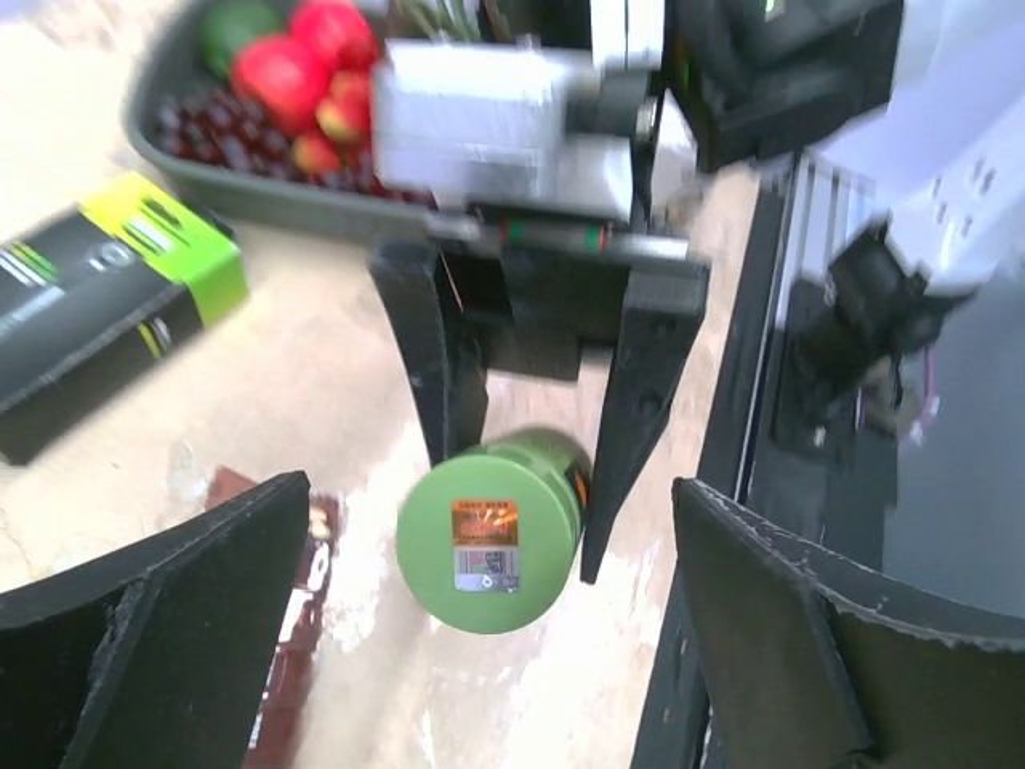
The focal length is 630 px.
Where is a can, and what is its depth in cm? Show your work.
Position in the image: (489, 532)
Endpoints: (399, 512), (579, 541)
Apparent size = √((579 − 399)² + (541 − 512)²) = 182 px
Actual size ≈ 5.6 cm
Depth = focal length × actual size ÷ apparent size = 630 × 5.6 ÷ 182 = 19.4 cm
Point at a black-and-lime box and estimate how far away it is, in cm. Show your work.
Position in the image: (130, 273)
Endpoints: (32, 231), (139, 374)
Apparent size = √((139 − 32)² + (374 − 231)²) = 179 px
Actual size ≈ 10.9 cm
Depth = focal length × actual size ÷ apparent size = 630 × 10.9 ÷ 179 = 38.4 cm
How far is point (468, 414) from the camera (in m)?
0.242
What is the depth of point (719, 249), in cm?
61.2
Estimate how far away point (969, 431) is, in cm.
55.4
